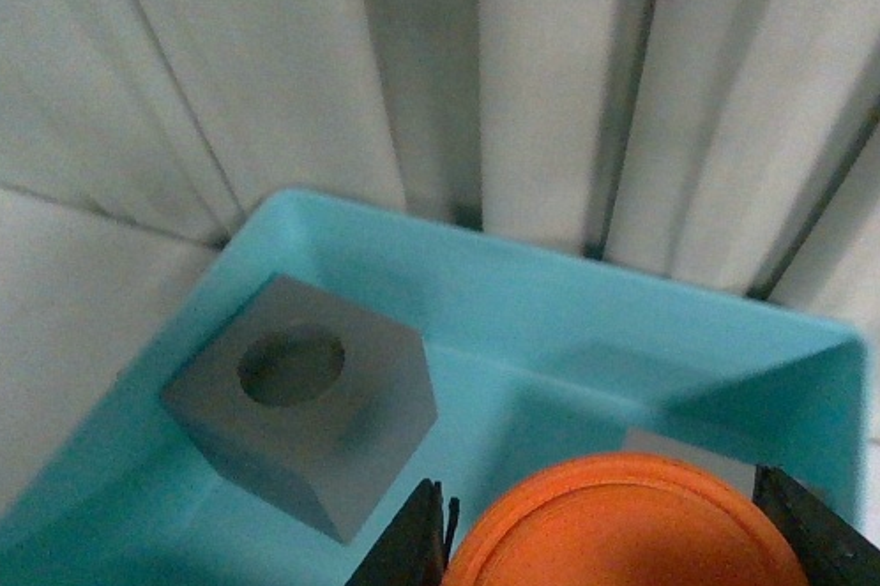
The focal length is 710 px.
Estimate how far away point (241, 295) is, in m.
0.358
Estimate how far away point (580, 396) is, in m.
0.411
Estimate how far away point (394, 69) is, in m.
0.322
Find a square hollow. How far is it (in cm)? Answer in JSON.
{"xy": [308, 403], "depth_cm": 31.4}
